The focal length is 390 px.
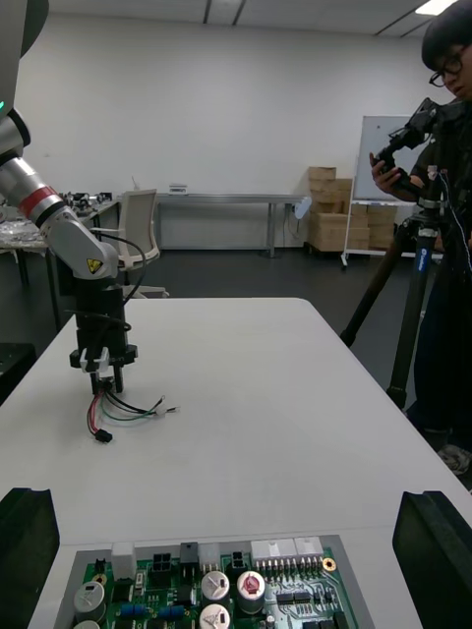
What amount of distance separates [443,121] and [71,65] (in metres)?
4.73

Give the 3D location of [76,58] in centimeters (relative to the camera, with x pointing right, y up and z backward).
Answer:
(-173.5, 289.5, -429.6)

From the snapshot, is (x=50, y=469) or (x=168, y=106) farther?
(x=168, y=106)

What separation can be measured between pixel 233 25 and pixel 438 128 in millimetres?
4475

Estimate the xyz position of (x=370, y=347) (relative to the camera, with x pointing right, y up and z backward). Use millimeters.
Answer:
(998, -228, -2758)

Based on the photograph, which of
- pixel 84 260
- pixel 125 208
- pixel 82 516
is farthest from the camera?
pixel 125 208

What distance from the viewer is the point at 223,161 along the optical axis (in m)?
4.80

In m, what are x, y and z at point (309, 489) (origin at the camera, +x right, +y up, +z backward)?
(0.104, -0.232, -0.511)

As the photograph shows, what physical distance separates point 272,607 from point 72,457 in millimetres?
413

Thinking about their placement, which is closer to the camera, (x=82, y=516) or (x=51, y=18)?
(x=82, y=516)

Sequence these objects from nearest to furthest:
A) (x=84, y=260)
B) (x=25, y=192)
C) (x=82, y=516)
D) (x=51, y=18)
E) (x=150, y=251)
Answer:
1. (x=82, y=516)
2. (x=25, y=192)
3. (x=84, y=260)
4. (x=150, y=251)
5. (x=51, y=18)

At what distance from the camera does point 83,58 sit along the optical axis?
4302mm

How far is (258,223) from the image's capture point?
5097mm

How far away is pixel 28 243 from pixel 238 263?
261.8 cm

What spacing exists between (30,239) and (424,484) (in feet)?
8.85

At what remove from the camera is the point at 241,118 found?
4.67 metres

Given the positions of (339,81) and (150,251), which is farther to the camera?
(339,81)

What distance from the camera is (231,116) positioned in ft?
15.26

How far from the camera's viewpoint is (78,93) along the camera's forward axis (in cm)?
440.9

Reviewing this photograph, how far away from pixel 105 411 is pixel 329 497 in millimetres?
393

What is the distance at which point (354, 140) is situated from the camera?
4899mm

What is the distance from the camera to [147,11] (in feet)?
13.35

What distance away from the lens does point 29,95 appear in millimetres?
4364
